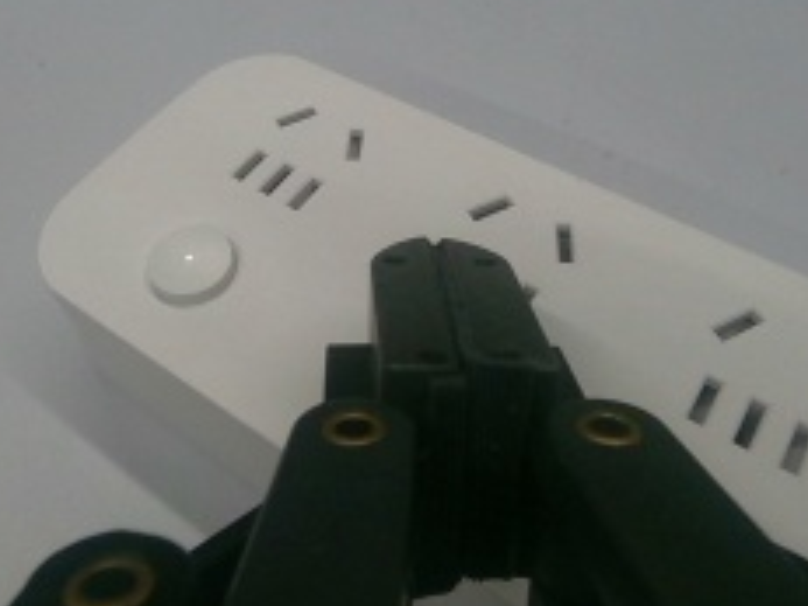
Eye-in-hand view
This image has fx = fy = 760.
To grasp the round button, what opening width is needed, in inches? Leave out the unit.
0.6

Need depth of the round button from the camera. (in inches) Leave out the unit.
5.0

